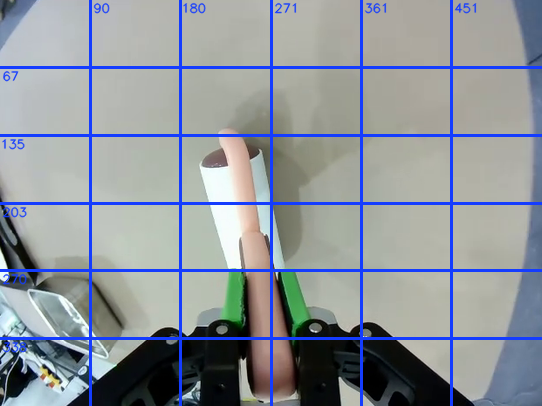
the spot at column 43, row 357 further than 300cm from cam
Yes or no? No.
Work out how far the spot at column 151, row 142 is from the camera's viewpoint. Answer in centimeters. 26.5
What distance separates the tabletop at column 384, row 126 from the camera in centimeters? 19.8
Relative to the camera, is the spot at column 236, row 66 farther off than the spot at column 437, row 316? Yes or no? No.
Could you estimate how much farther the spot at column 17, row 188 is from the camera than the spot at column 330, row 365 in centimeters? 30.4
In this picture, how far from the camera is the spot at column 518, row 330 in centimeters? 22.5
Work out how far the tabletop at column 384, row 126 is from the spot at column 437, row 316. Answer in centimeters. 18.1
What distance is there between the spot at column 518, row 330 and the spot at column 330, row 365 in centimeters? 27.7
